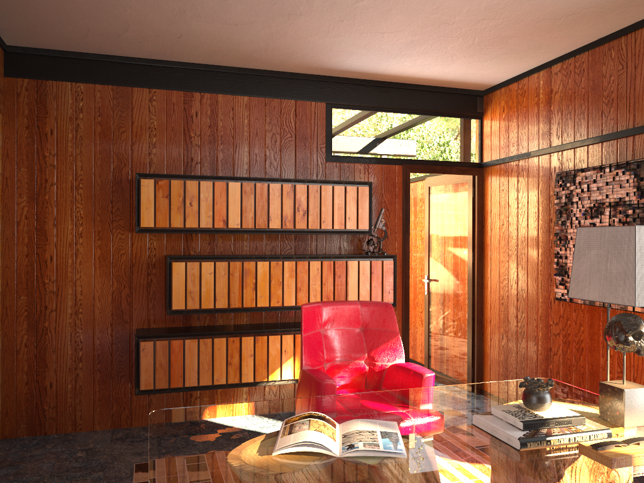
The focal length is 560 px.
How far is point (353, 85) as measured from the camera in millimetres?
4372

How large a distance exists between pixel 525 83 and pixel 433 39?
1086 mm

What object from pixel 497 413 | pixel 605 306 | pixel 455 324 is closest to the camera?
pixel 497 413

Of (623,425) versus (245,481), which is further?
(623,425)

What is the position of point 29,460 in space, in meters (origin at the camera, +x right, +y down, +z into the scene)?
(-1.74, 1.30, 3.31)

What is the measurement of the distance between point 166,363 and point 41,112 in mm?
1861

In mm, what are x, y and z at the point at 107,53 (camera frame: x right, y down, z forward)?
(-1464, -1280, 3802)

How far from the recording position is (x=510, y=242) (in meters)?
4.36

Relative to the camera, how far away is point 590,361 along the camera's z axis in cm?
357

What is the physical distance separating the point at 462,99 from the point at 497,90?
281mm

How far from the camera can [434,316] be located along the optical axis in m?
5.22

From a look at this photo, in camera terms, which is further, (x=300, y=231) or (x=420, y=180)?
(x=420, y=180)

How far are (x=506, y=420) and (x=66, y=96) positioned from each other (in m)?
3.39

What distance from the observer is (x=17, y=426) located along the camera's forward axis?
368 centimetres

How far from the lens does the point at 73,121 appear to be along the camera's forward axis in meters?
3.78

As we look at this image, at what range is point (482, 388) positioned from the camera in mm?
2548

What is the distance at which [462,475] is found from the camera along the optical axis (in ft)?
5.29

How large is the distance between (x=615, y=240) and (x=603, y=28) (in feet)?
6.41

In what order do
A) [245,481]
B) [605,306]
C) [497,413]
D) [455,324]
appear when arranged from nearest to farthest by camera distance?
[245,481], [497,413], [605,306], [455,324]

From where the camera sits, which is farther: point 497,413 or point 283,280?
point 283,280

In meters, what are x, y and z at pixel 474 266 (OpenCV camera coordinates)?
(1.31, 0.22, 4.78)

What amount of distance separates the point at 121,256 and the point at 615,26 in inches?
136

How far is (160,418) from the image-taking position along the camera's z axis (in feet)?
6.92
